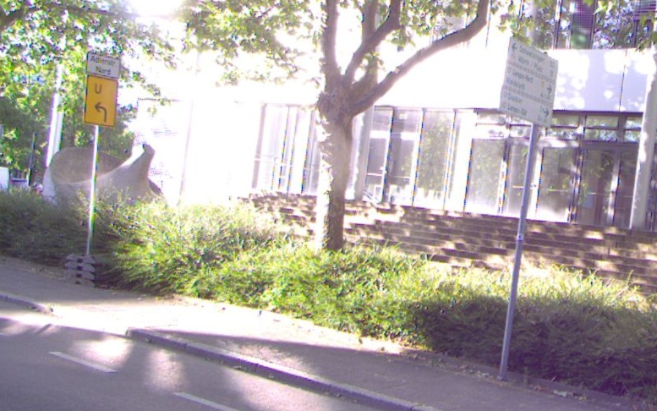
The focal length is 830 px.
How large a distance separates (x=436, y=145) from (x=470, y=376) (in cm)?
2805

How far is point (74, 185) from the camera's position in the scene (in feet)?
56.0

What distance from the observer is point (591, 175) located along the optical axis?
103 feet

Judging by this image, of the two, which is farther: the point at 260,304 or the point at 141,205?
the point at 141,205

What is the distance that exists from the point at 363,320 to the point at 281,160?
1695 centimetres

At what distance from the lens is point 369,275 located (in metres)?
11.5

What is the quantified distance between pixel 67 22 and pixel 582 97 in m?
14.0

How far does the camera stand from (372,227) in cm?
2064

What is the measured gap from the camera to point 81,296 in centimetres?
1304

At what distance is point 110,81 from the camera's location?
1439 cm

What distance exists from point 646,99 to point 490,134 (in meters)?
8.73

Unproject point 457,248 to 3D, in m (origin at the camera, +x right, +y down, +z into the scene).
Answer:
(2.85, 0.92, 18.44)

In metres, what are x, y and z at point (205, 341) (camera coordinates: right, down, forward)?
(-1.37, 1.52, 10.12)

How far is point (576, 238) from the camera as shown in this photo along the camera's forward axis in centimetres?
1748

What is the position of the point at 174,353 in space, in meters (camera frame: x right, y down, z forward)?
(-1.63, 1.58, 9.67)

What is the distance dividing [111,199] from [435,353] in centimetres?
895

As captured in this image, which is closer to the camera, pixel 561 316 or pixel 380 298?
pixel 561 316

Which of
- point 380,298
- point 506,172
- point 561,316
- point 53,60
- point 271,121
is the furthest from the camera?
point 271,121

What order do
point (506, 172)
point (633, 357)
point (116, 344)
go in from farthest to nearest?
point (506, 172) > point (116, 344) > point (633, 357)

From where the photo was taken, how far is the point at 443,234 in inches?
769

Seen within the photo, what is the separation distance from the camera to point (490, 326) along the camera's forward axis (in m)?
9.68

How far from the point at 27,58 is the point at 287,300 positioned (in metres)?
11.8

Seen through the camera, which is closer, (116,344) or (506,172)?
(116,344)
